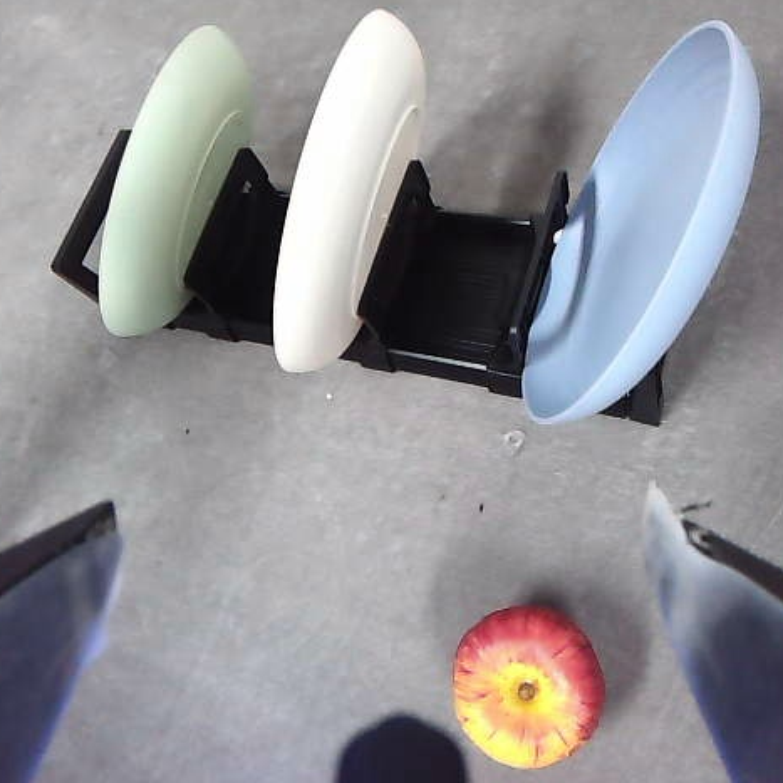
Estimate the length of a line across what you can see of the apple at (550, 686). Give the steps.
Actual size ≈ 6.7 cm
Edge pixels: (453, 686), (604, 686)
Size in pixels = 604 - 453 = 151 px
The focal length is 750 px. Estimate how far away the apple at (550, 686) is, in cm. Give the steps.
Depth = focal length · actual size / size in pixels = 750 · 6.7 / 151 = 33.3 cm
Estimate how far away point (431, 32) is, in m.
0.597
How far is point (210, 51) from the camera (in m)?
0.416
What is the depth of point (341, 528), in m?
0.459
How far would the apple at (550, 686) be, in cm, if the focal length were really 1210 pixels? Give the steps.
Depth = focal length · actual size / size in pixels = 1210 · 6.7 / 151 = 53.7 cm
